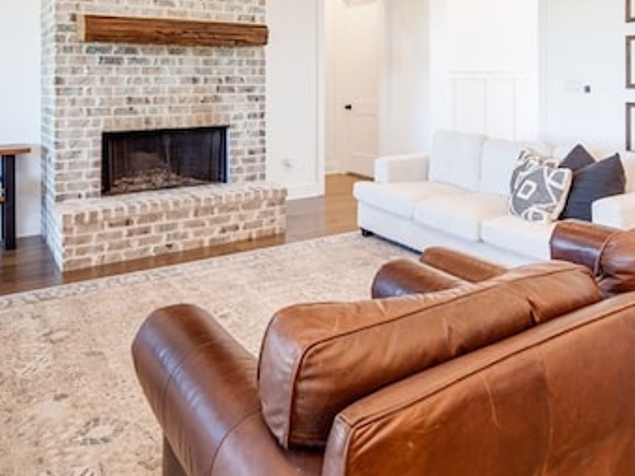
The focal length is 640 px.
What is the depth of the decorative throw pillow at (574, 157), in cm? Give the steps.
Edge pixels: (561, 167), (584, 146)
Real size: about 19.8 cm
Size in the image = sqrt((584 - 561)^2 + (167 - 146)^2) = 31 px
Distance from the camera = focal length * real size / size in the image = 640 * 19.8 / 31 = 408.8 cm
